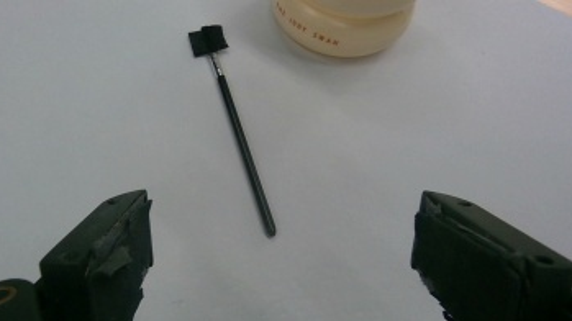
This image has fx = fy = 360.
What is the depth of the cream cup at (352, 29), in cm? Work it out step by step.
Real size ≈ 8.0 cm
Endpoints: (284, 29), (404, 29)
Apparent size = 404 - 284 = 120 px
Distance from the camera = focal length × real size / apparent size = 360 × 8.0 / 120 = 24.0 cm
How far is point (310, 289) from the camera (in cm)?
18.9
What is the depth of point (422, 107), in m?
0.24
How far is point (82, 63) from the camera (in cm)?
24.3
